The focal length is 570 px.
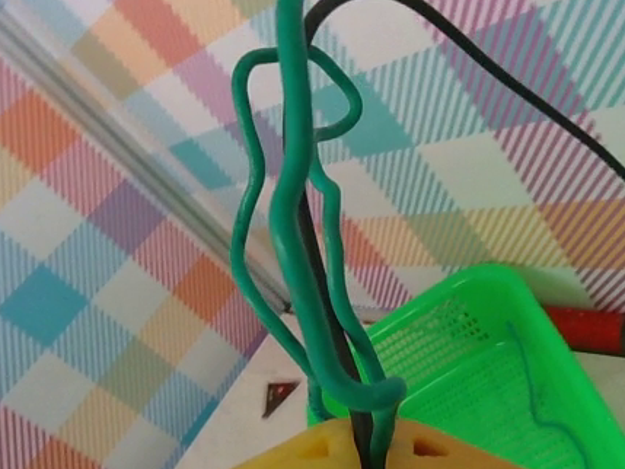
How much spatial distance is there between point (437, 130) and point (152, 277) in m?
0.590

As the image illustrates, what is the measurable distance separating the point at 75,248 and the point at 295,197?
2.859 feet

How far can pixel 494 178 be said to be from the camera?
50.9 centimetres

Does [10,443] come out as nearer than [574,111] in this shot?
No

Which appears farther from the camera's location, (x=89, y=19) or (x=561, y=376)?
(x=89, y=19)

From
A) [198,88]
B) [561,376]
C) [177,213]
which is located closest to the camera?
[561,376]

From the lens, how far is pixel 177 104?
2.428 feet

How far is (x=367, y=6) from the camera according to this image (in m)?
0.444

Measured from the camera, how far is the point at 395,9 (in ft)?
1.410

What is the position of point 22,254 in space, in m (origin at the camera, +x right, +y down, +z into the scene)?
(-0.402, 0.028, 0.832)

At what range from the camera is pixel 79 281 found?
0.874m

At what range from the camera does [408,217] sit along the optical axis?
640mm

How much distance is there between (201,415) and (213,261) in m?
0.261

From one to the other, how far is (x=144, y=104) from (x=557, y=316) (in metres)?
0.586

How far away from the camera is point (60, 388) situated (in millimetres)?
854

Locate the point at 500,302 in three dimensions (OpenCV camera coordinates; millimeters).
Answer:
(197, 71, 585)

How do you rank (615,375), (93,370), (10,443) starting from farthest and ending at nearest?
(93,370) > (10,443) > (615,375)

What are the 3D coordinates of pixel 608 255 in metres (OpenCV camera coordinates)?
(0.269, 0.019, 0.497)

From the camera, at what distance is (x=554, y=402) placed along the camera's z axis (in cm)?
52.9

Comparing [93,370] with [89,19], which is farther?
[93,370]

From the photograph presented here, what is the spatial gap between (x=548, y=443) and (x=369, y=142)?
0.335 metres

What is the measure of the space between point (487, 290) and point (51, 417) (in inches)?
25.26

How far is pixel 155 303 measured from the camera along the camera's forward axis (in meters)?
0.938
